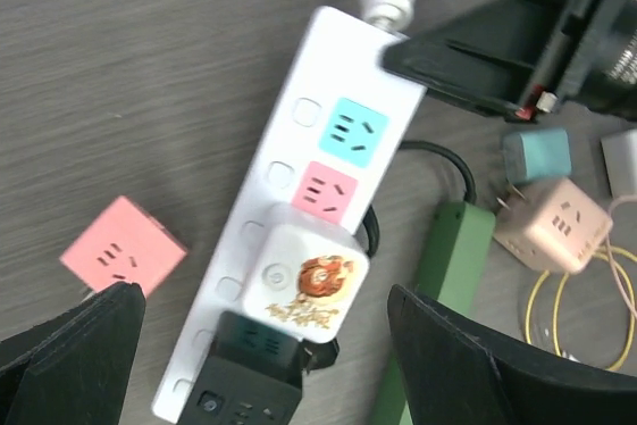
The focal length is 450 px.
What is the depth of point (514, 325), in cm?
39.2
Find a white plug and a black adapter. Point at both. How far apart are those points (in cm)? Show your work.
White plug: pixel (306, 282), depth ≈ 22.5 cm
Black adapter: pixel (242, 392), depth ≈ 24.1 cm
Gap in the image plane ≈ 7.0 cm
Depth gap = 24.1 − 22.5 = 1.6 cm
Distance = √(gap in the image plane² + depth gap²) = √(7.0² + 1.6²) = 7.2 cm
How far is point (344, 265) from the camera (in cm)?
22.6
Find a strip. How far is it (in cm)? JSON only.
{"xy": [302, 155], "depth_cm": 26.8}
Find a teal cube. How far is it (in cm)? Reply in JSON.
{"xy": [536, 155], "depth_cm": 36.7}
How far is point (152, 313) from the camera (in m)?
0.353
